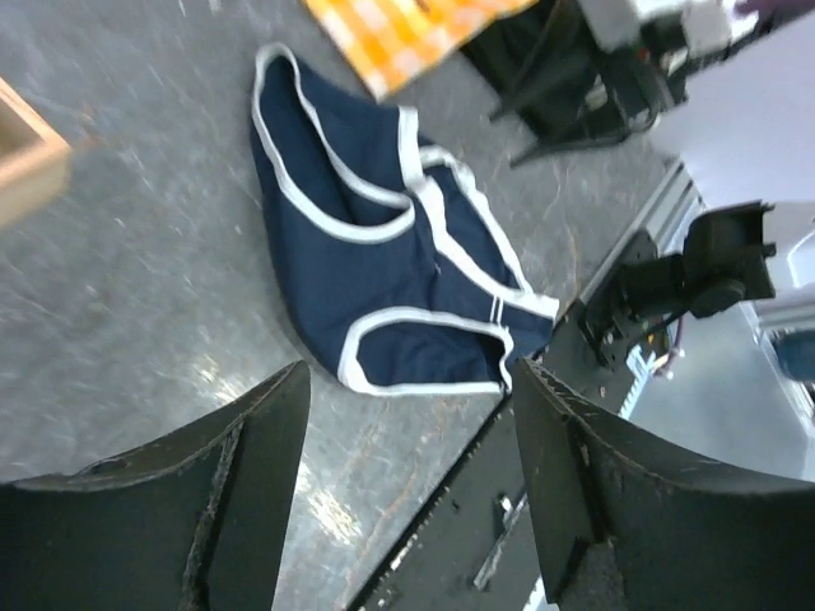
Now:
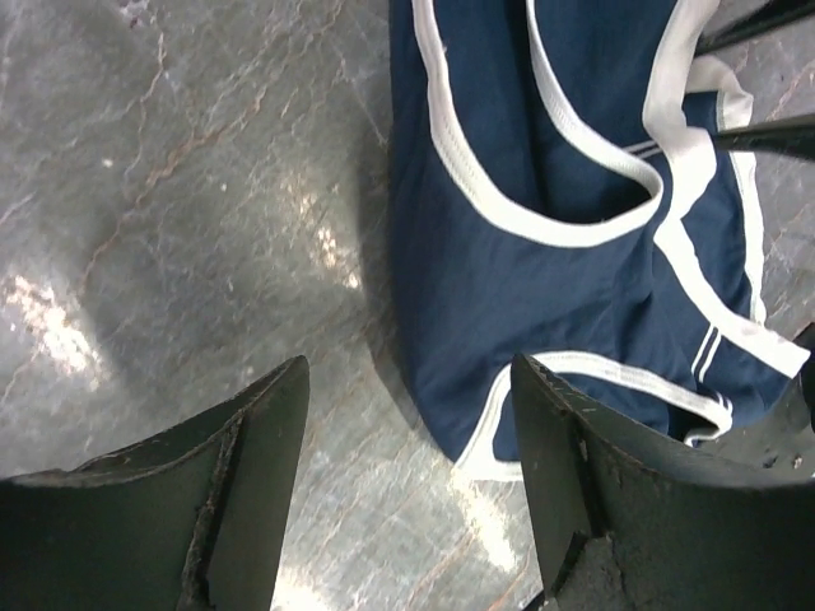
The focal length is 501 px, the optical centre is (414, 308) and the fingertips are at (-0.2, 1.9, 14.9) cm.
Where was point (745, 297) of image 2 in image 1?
[511, 277]
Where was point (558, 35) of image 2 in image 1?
[343, 145]
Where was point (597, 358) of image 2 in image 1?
[414, 308]
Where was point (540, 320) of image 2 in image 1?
[374, 292]
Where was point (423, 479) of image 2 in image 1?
[323, 398]
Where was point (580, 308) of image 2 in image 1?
[396, 285]
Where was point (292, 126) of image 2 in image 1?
[209, 200]
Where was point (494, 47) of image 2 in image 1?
[309, 154]
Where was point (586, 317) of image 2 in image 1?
[401, 288]
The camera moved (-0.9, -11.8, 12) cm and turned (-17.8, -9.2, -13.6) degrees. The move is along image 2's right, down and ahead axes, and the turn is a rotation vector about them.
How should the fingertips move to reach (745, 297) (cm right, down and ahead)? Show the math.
Same point in image 1: (511, 277)
Lens distortion: small
Corrected for the turn = (511, 277) rotated by (17.8, 9.2, 13.6) degrees = (632, 146)
Shift in y = 146 - 297 = -151 px
Pixels from centre = 146 - 308 = -162 px
Depth = (focal length * move down - pixels from centre * move ahead) / shift = (501 * (-11.8) - (-162) * 12) / (-151) = (-5911.8 - (-1944)) / (-151) = -3967.8 / (-151) = 26.3 cm
Right of the camera ≈ 17.6 cm
Down from the camera ≈ -0.6 cm
Offset = (right, down, depth) - fingertips = (17.6, -0.6, 26.3) - (-0.2, 1.9, 14.9) = (17.8, -2.5, 11.4) cm
Is that point where the fingertips would close? no
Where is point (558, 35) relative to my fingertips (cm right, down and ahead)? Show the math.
Same point in image 1: (343, 145)
Lens distortion: small
Corrected for the turn = (343, 145) rotated by (17.8, 9.2, 13.6) degrees = (486, -56)
Shift in y = -56 - 35 = -91 px
Pixels from centre = -56 - 308 = -364 px
Depth = (focal length * move down - pixels from centre * move ahead) / shift = (501 * (-11.8) - (-364) * 12) / (-91) = (-5911.8 - (-4368)) / (-91) = -1543.8 / (-91) = 17.0 cm
Right of the camera = (x - centre x) * depth / focal length = (558 - 414) * 17.0 / 501 = 4.9 cm
Down from the camera = (y - centre y) * depth / focal length = (35 - 308) * 17.0 / 501 = -9.3 cm
Offset = (right, down, depth) - fingertips = (4.9, -9.3, 17.0) - (-0.2, 1.9, 14.9) = (5.1, -11.2, 2.1) cm
Is that point where the fingertips would close? no
